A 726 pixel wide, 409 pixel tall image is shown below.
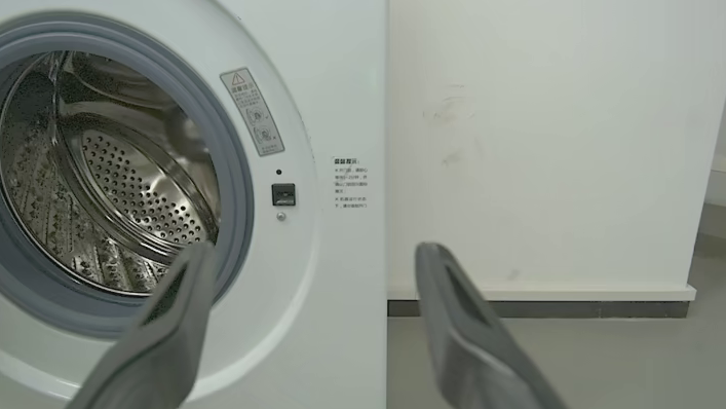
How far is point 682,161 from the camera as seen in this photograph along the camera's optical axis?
1.042m

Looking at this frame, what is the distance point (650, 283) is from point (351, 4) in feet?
3.305

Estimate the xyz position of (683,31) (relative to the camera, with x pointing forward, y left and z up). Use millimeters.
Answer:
(961, -561, 304)

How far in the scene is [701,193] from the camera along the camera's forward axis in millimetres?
1058

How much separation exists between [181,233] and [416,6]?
0.597 meters

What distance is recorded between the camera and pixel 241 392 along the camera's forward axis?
1.742 feet

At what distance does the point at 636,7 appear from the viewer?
953 mm

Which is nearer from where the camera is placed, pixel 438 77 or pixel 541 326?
pixel 438 77

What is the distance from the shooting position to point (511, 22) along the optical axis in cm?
96.9

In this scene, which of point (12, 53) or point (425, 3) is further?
point (425, 3)

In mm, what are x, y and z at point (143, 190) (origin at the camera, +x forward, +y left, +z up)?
(865, 390, 25)

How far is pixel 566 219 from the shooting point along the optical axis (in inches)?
43.05

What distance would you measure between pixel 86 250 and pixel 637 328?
1083mm

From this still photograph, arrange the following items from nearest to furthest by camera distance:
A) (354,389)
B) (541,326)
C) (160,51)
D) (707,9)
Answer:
(160,51) → (354,389) → (707,9) → (541,326)

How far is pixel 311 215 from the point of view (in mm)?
481

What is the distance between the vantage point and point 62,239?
0.658 meters

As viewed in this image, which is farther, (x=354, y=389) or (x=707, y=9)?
(x=707, y=9)

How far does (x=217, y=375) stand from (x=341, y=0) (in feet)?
1.317

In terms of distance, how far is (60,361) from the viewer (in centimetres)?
54.6

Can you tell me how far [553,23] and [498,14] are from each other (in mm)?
100

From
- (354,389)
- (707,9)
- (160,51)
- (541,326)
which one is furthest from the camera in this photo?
(541,326)

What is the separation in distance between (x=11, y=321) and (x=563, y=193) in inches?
38.59

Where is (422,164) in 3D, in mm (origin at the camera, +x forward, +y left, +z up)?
(1064, -118, 80)
